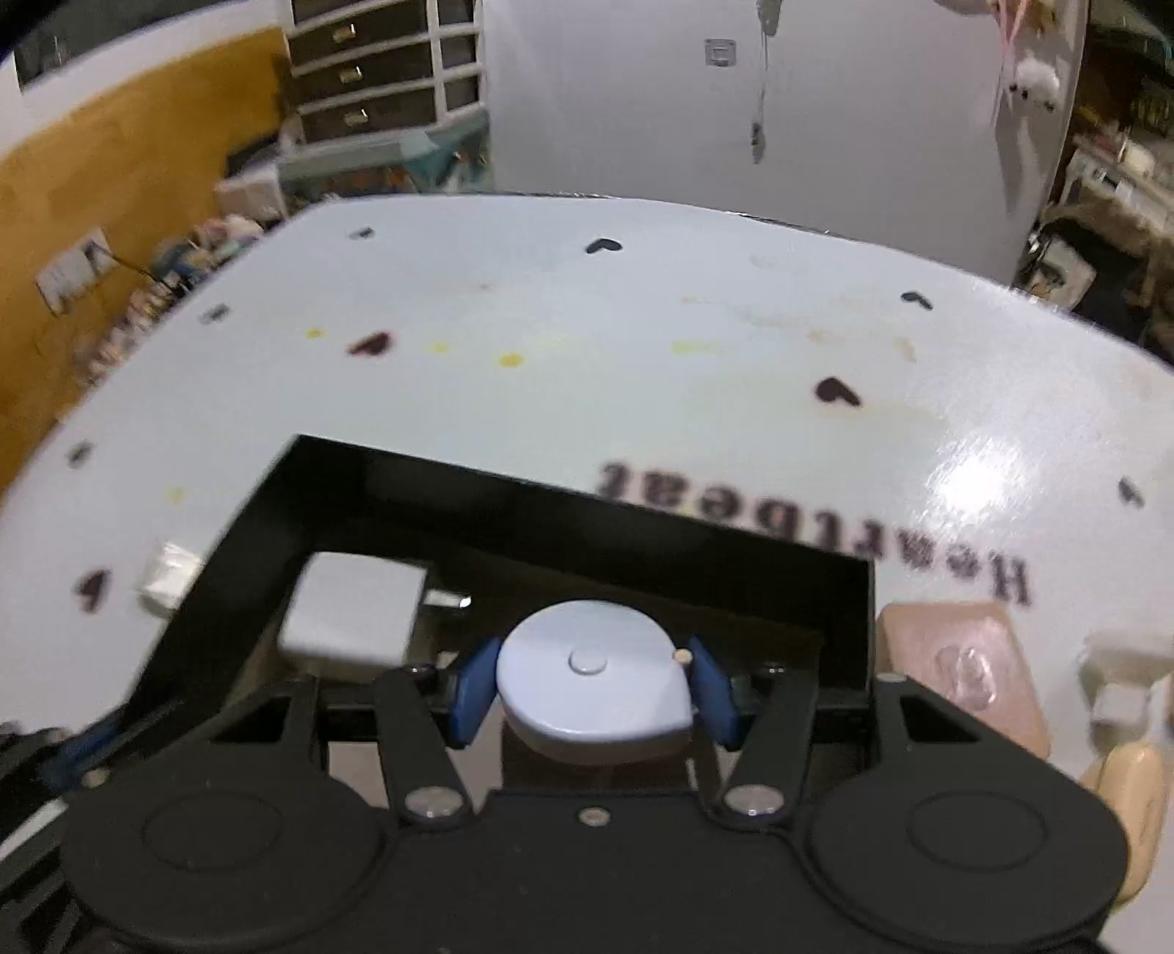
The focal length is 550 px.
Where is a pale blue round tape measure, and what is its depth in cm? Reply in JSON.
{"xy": [595, 679], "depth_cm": 12.0}
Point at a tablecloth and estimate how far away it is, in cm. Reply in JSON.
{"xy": [661, 331], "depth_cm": 31.9}
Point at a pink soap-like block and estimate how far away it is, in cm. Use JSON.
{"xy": [962, 676], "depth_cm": 15.7}
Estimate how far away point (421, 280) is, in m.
0.373
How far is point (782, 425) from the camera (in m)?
0.267
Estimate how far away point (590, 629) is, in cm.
13.1
